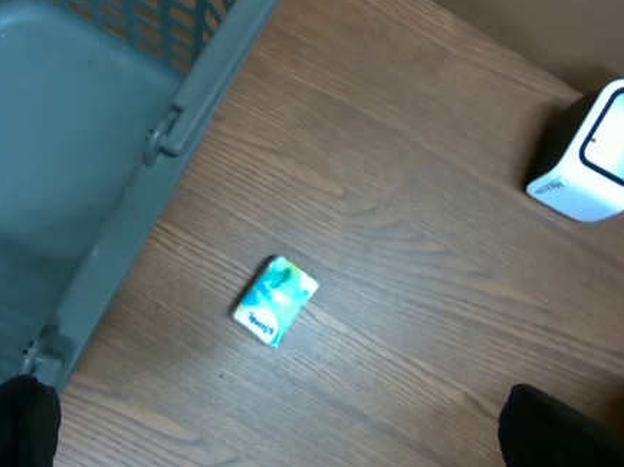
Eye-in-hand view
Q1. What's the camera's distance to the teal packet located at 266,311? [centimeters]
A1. 43.2

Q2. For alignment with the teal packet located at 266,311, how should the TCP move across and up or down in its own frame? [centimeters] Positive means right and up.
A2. (-0.7, -17.7)

